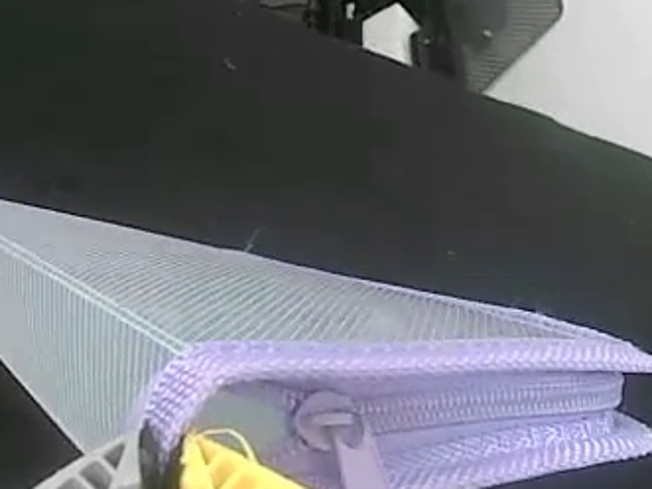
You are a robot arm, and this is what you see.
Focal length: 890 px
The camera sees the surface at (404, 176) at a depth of 41.9 centimetres.
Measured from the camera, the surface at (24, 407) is 28.9 centimetres away.
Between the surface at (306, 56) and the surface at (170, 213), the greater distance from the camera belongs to the surface at (306, 56).
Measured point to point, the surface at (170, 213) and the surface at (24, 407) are 9.9 centimetres apart.
